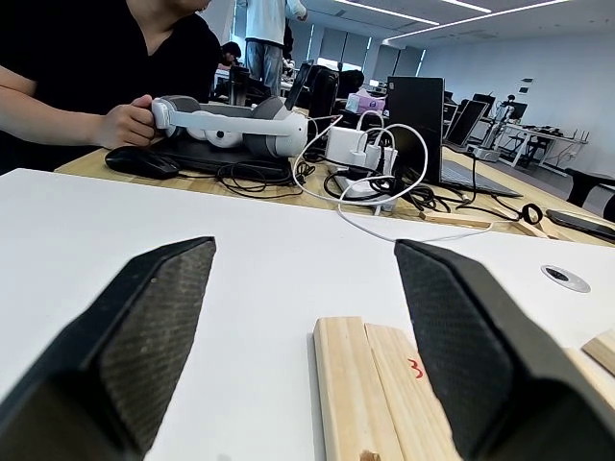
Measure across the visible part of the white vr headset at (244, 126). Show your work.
Real span: about 27.8 cm
Edge pixels: (155, 125), (306, 127)
Apparent span = sqrt((306 - 155)^2 + (127 - 125)^2) = 151 px
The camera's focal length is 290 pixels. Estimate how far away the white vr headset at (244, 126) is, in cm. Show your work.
Distance = focal length * real span / apparent span = 290 * 27.8 / 151 = 53.4 cm
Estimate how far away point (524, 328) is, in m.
0.054
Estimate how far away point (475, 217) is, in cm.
58.6
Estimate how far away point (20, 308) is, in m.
0.213
